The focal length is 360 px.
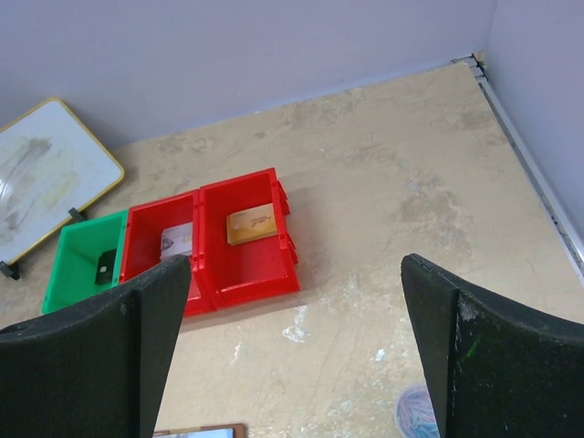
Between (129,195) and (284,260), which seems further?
(129,195)

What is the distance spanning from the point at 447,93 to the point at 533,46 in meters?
0.142

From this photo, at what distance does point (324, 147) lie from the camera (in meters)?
0.629

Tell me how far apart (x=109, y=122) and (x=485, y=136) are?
2.351 ft

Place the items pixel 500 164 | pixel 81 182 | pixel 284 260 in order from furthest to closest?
pixel 81 182 > pixel 500 164 > pixel 284 260

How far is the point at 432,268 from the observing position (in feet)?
0.401

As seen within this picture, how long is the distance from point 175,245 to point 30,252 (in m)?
0.330

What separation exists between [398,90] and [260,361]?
521 mm

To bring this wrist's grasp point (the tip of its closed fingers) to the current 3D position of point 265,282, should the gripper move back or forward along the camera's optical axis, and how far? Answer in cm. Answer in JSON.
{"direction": "forward", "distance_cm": 32.3}

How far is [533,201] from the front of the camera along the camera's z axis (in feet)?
1.602

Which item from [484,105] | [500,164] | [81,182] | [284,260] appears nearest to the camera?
[284,260]

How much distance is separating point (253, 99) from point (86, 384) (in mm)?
703

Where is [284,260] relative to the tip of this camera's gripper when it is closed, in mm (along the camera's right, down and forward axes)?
(-17, 31, 307)

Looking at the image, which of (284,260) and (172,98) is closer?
(284,260)

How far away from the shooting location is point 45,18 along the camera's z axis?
1.862 feet

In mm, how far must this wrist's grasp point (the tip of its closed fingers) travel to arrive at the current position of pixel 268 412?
356

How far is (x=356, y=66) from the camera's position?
67.4cm

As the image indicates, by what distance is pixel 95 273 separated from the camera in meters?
0.596

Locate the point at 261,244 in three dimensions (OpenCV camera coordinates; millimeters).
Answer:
(-56, 31, 553)

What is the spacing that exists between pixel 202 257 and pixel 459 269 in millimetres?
337

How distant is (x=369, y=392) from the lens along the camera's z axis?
16.39 inches

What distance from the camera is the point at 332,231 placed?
1.773 ft

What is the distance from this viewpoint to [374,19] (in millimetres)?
606

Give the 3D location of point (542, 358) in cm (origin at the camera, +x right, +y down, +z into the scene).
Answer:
(4.4, 2.4, 6.4)

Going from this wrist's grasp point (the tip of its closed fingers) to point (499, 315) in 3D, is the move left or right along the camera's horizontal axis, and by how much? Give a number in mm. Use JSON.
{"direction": "right", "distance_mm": 48}

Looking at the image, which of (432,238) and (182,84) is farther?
(182,84)

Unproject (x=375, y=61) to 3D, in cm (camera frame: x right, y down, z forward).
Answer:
(14.6, -30.6, 67.0)
